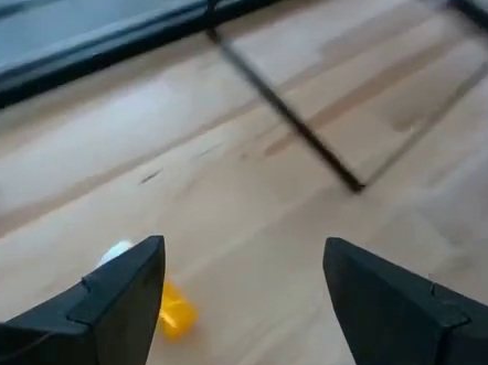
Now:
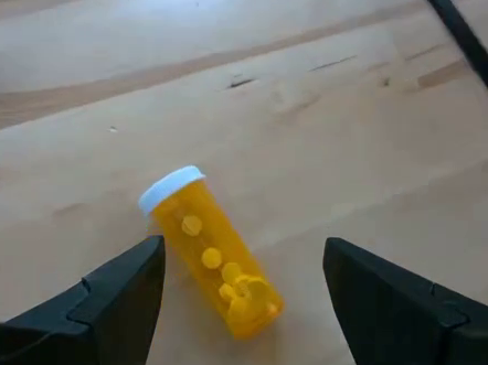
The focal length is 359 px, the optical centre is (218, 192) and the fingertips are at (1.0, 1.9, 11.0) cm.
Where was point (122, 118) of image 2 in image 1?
[74, 217]
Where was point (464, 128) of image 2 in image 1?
[299, 175]
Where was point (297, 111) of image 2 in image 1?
[189, 188]
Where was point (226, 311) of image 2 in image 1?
[164, 324]
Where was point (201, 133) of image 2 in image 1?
[128, 217]
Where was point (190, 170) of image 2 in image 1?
[123, 243]
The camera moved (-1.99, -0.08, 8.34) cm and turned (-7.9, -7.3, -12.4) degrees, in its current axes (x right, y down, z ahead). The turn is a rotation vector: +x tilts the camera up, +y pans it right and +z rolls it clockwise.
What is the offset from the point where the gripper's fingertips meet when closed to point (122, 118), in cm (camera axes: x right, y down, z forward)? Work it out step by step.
Same point in image 1: (74, 217)
Lens distortion: small
Corrected for the turn = (74, 217) rotated by (7.9, 7.3, 12.4) degrees = (127, 142)
Disparity in y = 142 - 118 = 24 px
Pixels from centre = 142 - 192 = -50 px
Depth = (focal length * move down - pixels from centre * move ahead) / disparity = (359 * (-0.08) - (-50) * 8.34) / 24 = (-28.72 - (-417)) / 24 = 388.28 / 24 = 16.2 cm
Right of the camera = (x - centre x) * depth / focal length = (122 - 218) * 16.2 / 359 = -4.3 cm
Down from the camera = (y - centre y) * depth / focal length = (118 - 192) * 16.2 / 359 = -3.3 cm
Offset = (right, down, depth) - fingertips = (-4.3, -3.3, 16.2) - (1.0, 1.9, 11.0) = (-5.3, -5.2, 5.2) cm
Would closing now pinch that exact spot? no
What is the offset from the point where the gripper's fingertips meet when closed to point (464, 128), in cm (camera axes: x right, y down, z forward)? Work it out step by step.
Same point in image 1: (299, 175)
Lens distortion: small
Corrected for the turn = (299, 175) rotated by (7.9, 7.3, 12.4) degrees = (357, 147)
Disparity in x = 357 - 464 = -107 px
Pixels from centre = 357 - 218 = 139 px
Depth = (focal length * move right - pixels from centre * move ahead) / disparity = (359 * (-1.99) - 139 * 8.34) / (-107) = (-714.41 - 1159.26) / (-107) = -1873.67 / (-107) = 17.5 cm
Right of the camera = (x - centre x) * depth / focal length = (464 - 218) * 17.5 / 359 = 12.0 cm
Down from the camera = (y - centre y) * depth / focal length = (128 - 192) * 17.5 / 359 = -3.1 cm
Offset = (right, down, depth) - fingertips = (12.0, -3.1, 17.5) - (1.0, 1.9, 11.0) = (11.0, -5.0, 6.5) cm
Would closing now pinch that exact spot? no
